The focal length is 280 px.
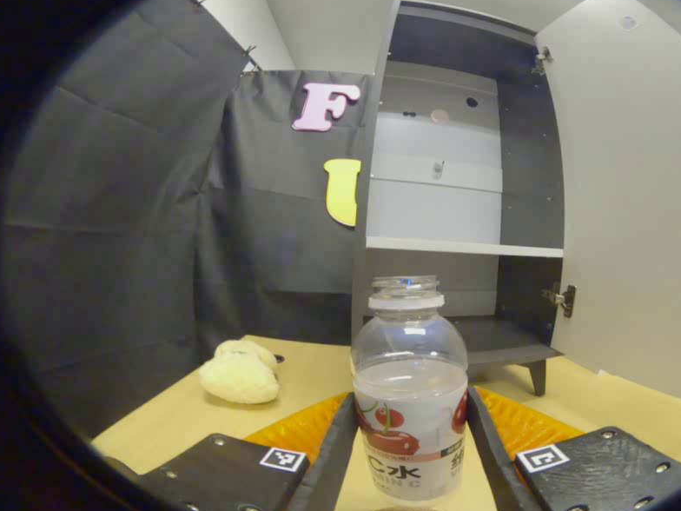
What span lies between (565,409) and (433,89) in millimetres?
935

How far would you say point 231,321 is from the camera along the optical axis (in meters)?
0.935

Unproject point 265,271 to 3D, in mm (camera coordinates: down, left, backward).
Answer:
(62, 260, -927)

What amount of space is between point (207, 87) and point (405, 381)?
1289mm

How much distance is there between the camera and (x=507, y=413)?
9.2 cm

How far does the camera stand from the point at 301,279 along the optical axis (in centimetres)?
92.2

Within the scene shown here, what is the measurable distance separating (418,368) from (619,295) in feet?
1.124

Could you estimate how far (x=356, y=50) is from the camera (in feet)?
7.051

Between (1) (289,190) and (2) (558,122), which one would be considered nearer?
(2) (558,122)

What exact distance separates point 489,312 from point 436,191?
0.368m

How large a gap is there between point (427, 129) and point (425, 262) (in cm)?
38.5

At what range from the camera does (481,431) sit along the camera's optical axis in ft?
0.289

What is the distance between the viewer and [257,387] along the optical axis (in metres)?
0.410

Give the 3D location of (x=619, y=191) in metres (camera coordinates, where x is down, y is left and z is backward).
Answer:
(-0.100, -0.368, -0.220)

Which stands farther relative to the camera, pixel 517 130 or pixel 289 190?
pixel 289 190

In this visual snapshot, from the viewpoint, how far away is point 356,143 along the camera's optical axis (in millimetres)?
1054

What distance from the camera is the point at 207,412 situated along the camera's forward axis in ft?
1.208

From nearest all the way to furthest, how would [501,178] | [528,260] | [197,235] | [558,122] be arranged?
[558,122], [528,260], [501,178], [197,235]

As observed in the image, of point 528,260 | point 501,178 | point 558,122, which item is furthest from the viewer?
point 501,178

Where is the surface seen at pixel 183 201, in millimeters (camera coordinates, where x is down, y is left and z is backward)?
(-202, 563, -846)

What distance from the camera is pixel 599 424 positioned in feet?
0.747

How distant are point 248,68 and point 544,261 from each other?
1.706m

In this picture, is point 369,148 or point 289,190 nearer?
point 369,148
